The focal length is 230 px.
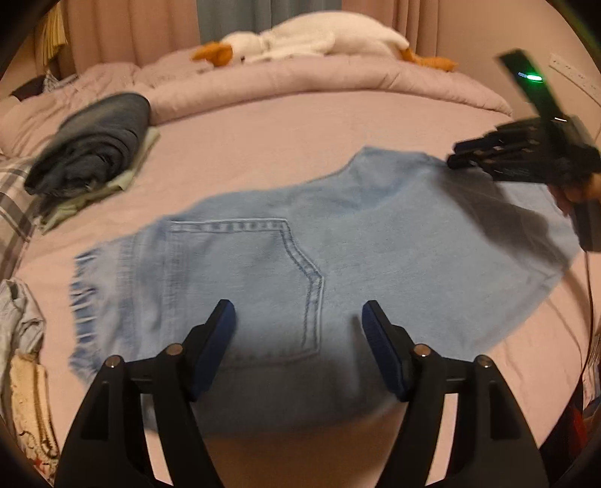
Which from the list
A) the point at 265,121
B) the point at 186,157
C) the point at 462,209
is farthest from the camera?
the point at 265,121

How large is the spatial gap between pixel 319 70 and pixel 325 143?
26.8cm

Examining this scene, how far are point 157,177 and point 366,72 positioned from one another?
0.482 meters

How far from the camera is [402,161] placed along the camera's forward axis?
0.668 feet

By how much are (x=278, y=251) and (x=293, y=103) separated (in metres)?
0.355

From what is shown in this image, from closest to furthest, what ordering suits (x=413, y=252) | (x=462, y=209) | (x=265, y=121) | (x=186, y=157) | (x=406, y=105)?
(x=413, y=252), (x=462, y=209), (x=186, y=157), (x=265, y=121), (x=406, y=105)

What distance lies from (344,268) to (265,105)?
373 mm

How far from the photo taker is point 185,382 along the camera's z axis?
6.0cm

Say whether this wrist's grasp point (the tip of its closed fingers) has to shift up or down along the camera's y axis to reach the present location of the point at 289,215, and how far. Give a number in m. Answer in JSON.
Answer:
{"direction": "up", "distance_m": 0.057}

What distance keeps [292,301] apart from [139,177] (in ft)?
0.907

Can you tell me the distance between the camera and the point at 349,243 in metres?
0.163

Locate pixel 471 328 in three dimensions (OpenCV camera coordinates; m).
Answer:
(0.117, 0.057, 0.122)

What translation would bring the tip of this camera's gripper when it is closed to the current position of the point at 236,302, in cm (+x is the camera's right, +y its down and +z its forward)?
(-3.9, -0.1, 0.4)

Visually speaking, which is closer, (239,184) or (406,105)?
(239,184)

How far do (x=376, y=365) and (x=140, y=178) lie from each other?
0.332 meters

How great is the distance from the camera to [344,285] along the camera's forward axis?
0.474ft

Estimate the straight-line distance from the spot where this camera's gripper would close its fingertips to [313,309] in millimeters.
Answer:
8

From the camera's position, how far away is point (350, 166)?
0.667ft

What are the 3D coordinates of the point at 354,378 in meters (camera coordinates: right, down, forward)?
(0.029, 0.073, 0.111)

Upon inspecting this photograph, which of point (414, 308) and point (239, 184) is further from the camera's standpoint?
point (239, 184)

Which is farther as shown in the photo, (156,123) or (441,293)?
(156,123)

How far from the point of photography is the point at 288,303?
13.6 cm

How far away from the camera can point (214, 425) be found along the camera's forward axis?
9.2cm

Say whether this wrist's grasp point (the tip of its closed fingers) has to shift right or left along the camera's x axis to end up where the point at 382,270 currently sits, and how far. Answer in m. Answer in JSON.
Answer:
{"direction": "right", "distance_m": 0.056}

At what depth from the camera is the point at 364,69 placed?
40.7 cm

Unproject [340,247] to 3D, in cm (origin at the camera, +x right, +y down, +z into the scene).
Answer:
(2.7, 0.1, 16.1)

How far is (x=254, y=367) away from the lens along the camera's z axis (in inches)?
4.49
